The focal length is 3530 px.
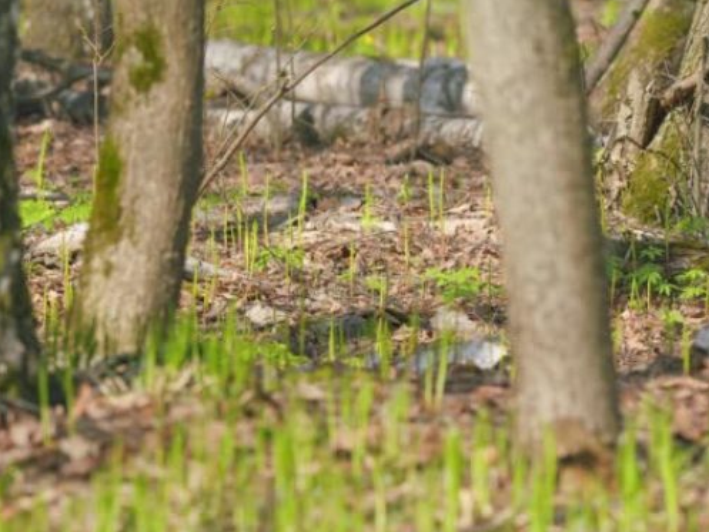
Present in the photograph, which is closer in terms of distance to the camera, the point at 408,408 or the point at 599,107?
the point at 408,408

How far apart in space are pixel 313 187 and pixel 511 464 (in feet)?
36.6

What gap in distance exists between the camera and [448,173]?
21.8 metres

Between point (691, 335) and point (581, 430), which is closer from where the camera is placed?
point (581, 430)

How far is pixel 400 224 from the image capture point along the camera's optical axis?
19.0 m

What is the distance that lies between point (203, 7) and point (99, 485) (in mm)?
2793

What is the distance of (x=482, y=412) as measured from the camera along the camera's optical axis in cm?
1000

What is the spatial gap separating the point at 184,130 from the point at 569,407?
227 centimetres

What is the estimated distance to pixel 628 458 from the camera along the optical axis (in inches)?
360

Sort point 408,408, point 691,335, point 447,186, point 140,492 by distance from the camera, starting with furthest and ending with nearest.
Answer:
point 447,186
point 691,335
point 408,408
point 140,492

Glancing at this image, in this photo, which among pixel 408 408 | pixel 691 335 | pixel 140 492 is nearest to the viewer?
pixel 140 492

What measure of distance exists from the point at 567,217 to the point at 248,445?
49.7 inches

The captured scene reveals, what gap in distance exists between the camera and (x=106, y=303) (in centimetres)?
1163

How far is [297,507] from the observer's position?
934 cm

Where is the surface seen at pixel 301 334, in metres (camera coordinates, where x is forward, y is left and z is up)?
(13.91, 0.21, -0.27)

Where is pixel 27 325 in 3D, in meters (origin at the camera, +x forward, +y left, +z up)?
(10.71, 0.99, -0.18)

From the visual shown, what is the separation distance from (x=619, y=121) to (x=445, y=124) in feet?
15.9

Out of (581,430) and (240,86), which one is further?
(240,86)

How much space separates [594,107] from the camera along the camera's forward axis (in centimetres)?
2248

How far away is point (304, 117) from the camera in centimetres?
2420

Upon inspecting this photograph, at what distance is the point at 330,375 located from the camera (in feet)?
35.6

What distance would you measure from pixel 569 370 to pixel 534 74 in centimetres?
82

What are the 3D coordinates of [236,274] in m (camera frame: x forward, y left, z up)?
(16.98, 0.57, -0.04)
